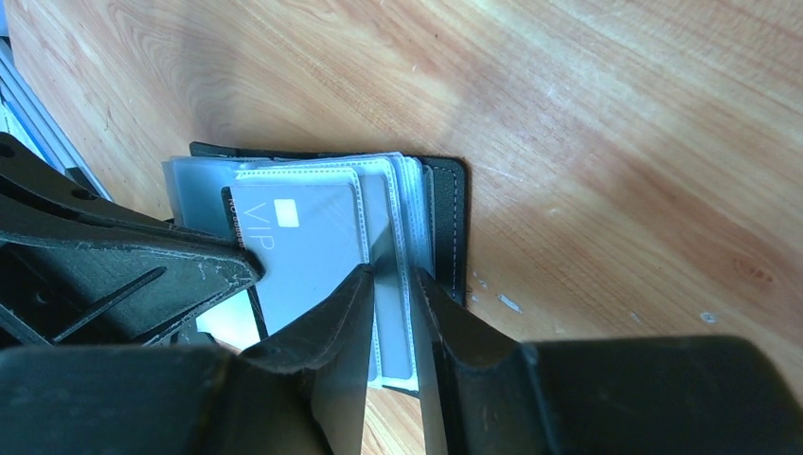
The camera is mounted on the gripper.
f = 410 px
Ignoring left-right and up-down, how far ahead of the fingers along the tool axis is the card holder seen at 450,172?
16mm

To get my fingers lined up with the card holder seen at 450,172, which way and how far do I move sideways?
23mm right

